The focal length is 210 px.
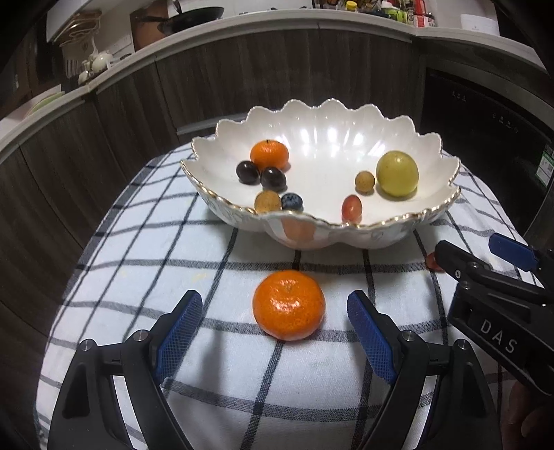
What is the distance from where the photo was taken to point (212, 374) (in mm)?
113

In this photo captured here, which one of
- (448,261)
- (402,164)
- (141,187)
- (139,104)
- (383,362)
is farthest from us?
(139,104)

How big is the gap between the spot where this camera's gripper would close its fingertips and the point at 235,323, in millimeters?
39

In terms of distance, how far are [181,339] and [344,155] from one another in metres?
0.282

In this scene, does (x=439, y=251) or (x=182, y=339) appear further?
(x=439, y=251)

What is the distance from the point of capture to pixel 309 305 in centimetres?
11.1

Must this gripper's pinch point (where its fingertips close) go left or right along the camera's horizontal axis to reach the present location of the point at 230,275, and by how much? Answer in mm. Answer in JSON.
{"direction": "left", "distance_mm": 36}

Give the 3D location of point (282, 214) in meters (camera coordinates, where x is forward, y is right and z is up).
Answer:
(0.105, 0.004, 0.011)

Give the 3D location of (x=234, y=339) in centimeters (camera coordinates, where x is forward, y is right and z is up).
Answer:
(13.0, -2.7, -7.0)

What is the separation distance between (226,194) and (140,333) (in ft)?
0.527

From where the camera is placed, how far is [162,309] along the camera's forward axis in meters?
0.149

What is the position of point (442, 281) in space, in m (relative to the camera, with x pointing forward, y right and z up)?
(0.133, 0.139, -0.038)

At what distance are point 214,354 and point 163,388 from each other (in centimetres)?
4.8

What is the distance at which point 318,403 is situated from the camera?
0.094 m

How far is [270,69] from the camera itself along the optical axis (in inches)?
22.03

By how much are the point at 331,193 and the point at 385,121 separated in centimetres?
15.5

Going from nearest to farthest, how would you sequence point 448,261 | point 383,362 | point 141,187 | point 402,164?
point 383,362, point 448,261, point 402,164, point 141,187

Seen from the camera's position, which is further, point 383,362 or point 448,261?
point 448,261

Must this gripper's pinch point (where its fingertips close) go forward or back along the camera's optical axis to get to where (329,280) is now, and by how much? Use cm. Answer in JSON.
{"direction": "forward", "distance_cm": 2.4}

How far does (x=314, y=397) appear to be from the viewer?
9.7 centimetres

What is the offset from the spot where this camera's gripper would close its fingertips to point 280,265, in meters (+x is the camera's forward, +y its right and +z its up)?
(0.040, 0.005, 0.011)

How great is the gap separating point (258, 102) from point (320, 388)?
800 millimetres

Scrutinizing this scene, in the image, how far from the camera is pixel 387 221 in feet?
0.323

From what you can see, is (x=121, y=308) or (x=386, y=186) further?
(x=386, y=186)

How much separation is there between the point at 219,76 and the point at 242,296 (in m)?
0.754

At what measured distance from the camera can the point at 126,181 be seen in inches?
34.55

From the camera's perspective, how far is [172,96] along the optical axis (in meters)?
0.611
